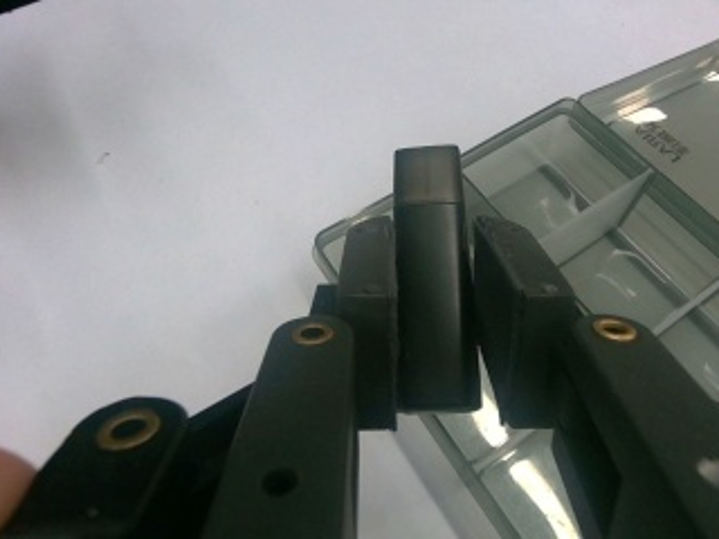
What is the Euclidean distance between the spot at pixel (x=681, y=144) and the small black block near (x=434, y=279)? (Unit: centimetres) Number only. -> 21.3
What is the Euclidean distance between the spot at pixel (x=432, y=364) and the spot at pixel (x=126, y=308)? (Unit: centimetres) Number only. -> 17.8
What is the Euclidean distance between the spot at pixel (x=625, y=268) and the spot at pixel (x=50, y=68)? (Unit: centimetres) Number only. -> 34.4
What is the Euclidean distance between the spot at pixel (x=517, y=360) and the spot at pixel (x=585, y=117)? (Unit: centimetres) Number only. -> 16.3
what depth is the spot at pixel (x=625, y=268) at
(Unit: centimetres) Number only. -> 20.7
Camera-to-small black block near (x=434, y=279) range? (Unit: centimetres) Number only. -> 9.3
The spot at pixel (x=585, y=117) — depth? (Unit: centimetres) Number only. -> 20.1
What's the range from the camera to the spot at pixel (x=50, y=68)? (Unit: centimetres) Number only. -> 31.1
